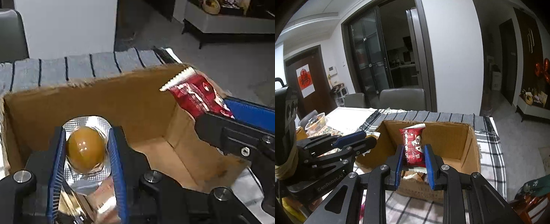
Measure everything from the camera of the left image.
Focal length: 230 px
Measured point to point, the open brown cardboard box at pixel column 90, row 105 and the brown egg-shaped snack at pixel column 86, row 147 are 14.7 cm apart.
Relative to the camera, the spot at pixel column 25, row 14 sits at a depth of 109.2 cm.
The segment joining the spot at pixel column 46, row 120 and the spot at pixel column 9, row 204 has a length of 19.1 cm.
The picture puts the brown egg-shaped snack at pixel column 86, row 147 at a depth of 11.7 cm.
The 3D distance between the spot at pixel column 170, row 16 and the spot at pixel column 163, row 122 comes to 267.3 cm.
The spot at pixel column 163, row 122 and the open brown cardboard box at pixel column 90, row 105 differ in depth, and the closer of them is the open brown cardboard box at pixel column 90, row 105.
